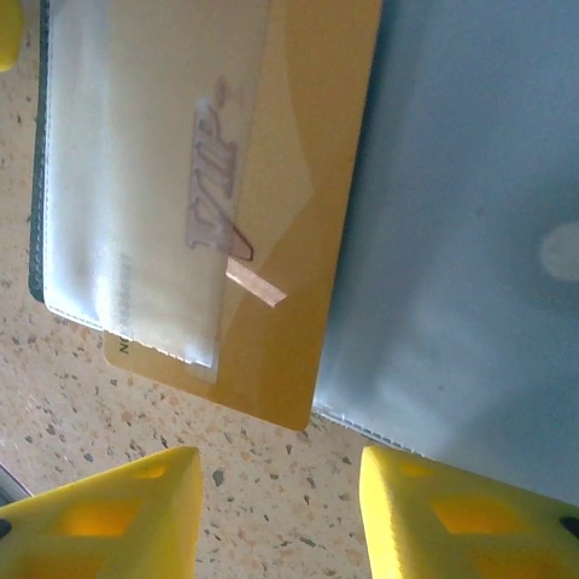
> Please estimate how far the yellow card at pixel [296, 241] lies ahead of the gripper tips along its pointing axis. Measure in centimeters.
~1.7cm
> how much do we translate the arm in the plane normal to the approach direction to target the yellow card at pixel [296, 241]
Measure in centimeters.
Right by 0.3cm, up by 4.1cm
